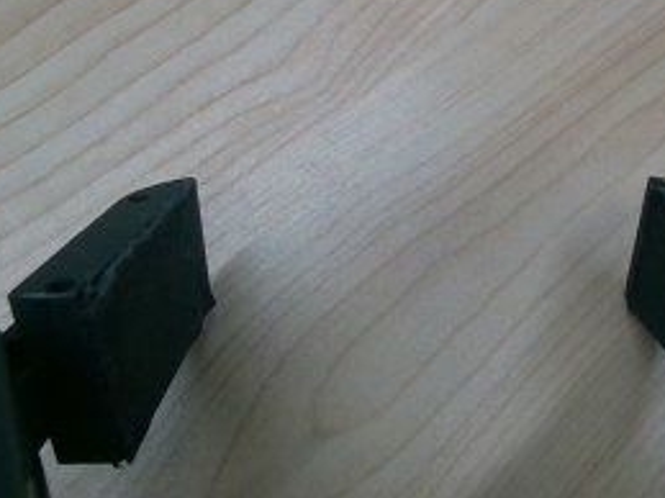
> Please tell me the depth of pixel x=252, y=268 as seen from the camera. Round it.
About 11 centimeters.
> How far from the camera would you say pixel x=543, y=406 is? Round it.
About 9 centimeters.
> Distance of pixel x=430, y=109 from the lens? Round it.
About 12 centimeters.
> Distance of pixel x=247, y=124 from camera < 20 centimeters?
Yes.
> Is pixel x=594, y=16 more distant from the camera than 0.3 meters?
No.
